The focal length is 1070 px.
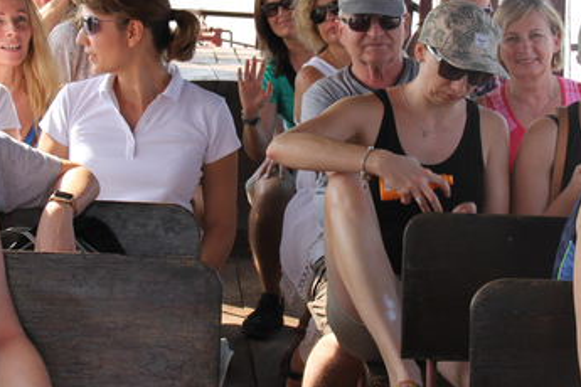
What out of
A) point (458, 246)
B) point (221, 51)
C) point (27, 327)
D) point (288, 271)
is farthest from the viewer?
point (221, 51)

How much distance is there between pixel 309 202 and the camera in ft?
12.8

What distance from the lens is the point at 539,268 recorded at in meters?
2.70

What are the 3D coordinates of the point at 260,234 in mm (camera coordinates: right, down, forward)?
(-132, 177, 4664)

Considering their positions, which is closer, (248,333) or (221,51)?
(248,333)

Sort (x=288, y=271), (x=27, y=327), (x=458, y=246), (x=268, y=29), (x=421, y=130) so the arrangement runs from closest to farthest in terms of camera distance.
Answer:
(x=27, y=327)
(x=458, y=246)
(x=421, y=130)
(x=288, y=271)
(x=268, y=29)

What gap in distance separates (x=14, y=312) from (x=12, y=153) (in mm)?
614

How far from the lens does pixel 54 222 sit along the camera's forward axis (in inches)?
98.6

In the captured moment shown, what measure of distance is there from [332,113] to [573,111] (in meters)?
0.71

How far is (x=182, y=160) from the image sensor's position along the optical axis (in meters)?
3.43

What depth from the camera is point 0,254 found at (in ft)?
7.19

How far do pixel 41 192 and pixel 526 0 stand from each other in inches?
77.1

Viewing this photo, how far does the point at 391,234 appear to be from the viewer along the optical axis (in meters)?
3.16

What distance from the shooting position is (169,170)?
3.42m

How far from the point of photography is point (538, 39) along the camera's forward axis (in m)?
3.72

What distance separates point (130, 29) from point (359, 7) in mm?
754

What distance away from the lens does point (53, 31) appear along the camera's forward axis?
4.84m

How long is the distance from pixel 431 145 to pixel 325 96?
0.60m

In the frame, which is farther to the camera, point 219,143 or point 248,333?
point 248,333

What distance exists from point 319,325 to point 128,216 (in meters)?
0.85

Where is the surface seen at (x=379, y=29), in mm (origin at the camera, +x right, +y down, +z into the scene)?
(299, -551, 3584)

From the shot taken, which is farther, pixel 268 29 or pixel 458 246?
pixel 268 29

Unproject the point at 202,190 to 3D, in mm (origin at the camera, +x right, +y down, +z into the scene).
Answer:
(-294, -9, 3600)
